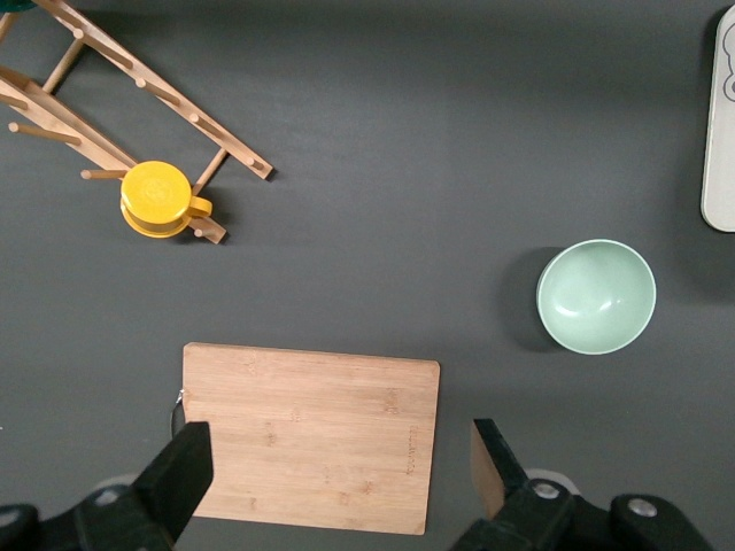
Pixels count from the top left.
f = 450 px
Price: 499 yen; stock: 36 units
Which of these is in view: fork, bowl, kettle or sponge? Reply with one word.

Bowl

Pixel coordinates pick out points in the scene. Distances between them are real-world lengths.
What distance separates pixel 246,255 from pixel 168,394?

21.8 centimetres

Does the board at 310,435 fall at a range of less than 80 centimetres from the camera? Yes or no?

Yes

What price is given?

499 yen

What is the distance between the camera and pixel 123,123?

55.6 centimetres

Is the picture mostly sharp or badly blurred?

Mostly sharp

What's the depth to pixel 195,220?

53.9 centimetres

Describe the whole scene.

A plain dark grey surface is seen from above, with a wooden rack and a yellow mug at the upper left, a rectangular wooden board near the bottom and a pale green bowl on the right. Part of a whitish item with a line drawing on it shows at the right edge. Two dark gripper fingers reach in from the bottom corners.

